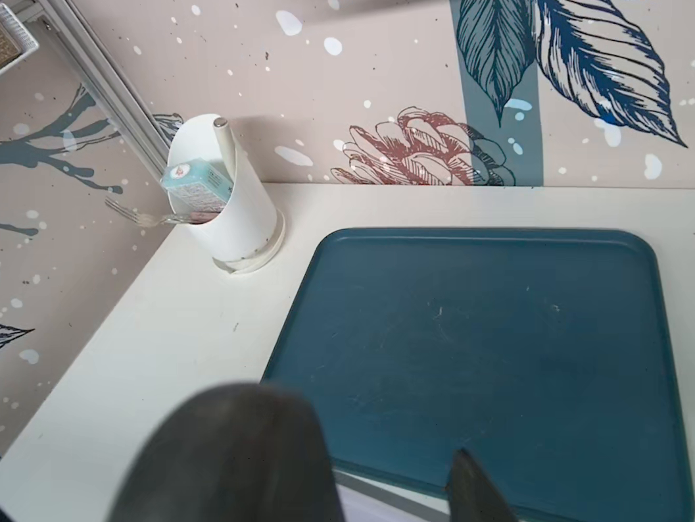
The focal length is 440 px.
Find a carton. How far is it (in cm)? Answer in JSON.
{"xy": [192, 183], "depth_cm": 55.9}
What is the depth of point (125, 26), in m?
0.641
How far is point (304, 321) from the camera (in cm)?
52.7
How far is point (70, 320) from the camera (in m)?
0.696
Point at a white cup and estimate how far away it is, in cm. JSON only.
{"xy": [234, 231], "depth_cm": 57.3}
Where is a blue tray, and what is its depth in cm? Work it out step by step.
Position in the image: (500, 361)
Edges: (291, 306), (679, 402)
Span in the image = √((679 - 291)² + (402 - 306)²) = 400 px
Real span ≈ 38.4 cm
Distance from the camera = focal length × real span / span in the image = 440 × 38.4 / 400 = 42.2 cm
